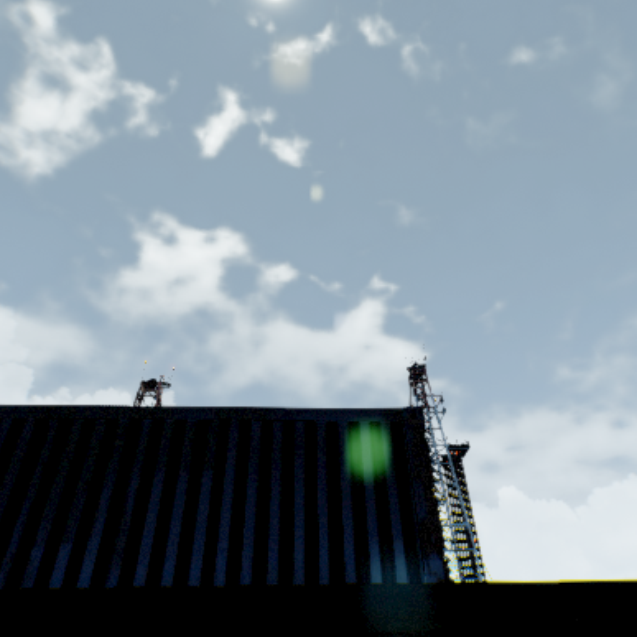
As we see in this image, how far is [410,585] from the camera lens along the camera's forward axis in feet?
8.19

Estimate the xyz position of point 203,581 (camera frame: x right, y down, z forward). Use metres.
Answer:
(-1.28, 2.93, 6.35)

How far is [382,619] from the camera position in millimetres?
2414

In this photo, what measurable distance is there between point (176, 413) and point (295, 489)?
191 centimetres

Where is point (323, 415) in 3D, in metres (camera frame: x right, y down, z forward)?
(0.07, 1.35, 7.58)

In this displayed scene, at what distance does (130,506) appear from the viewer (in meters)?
6.75

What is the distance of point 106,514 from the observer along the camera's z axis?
668 cm

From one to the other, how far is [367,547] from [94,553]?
3.14m

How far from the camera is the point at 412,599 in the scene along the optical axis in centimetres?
246

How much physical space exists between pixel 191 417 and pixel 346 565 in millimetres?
2704

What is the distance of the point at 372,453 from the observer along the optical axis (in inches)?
288

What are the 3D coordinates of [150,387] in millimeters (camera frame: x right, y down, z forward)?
(-20162, 8333, 65374)

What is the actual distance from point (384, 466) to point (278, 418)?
5.07ft

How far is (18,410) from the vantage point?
734 centimetres

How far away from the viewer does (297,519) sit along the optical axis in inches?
267

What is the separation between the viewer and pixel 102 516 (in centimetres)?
666

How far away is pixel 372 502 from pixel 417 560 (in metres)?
0.80

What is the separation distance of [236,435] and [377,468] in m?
1.93
